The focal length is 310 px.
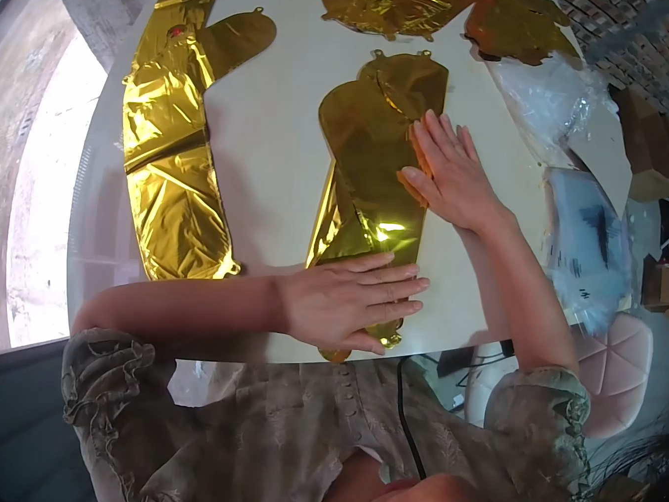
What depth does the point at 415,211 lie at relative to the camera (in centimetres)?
36.0

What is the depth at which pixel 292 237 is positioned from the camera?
13.48 inches

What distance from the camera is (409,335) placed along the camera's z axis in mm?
340

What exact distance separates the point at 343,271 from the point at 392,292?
5.6cm

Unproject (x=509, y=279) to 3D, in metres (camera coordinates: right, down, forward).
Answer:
(0.199, 0.034, 0.308)

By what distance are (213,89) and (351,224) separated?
0.262 metres

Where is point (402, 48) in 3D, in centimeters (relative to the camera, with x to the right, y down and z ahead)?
(9.0, -30.9, 38.2)

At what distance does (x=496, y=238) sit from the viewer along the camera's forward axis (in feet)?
1.013

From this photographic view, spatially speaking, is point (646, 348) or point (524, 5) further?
point (646, 348)

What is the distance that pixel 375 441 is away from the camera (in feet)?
0.825

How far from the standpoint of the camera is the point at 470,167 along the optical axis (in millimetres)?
340

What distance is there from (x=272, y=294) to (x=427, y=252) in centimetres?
18.9

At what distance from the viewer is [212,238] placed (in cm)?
32.9

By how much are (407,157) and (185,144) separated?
0.285 meters

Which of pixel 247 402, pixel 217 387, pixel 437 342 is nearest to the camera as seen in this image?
pixel 247 402

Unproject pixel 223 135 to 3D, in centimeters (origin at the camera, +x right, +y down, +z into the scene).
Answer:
(-14.3, -13.9, 34.4)

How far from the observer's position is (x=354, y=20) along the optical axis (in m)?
0.378

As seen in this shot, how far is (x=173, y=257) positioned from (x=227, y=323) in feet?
0.357

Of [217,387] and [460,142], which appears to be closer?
[460,142]

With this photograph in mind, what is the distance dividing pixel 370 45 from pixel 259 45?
0.163m

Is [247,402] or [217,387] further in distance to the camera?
[217,387]

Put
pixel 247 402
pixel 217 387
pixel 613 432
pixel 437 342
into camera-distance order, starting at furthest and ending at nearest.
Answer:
pixel 613 432 → pixel 217 387 → pixel 437 342 → pixel 247 402

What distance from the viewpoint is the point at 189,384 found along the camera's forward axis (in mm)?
1007
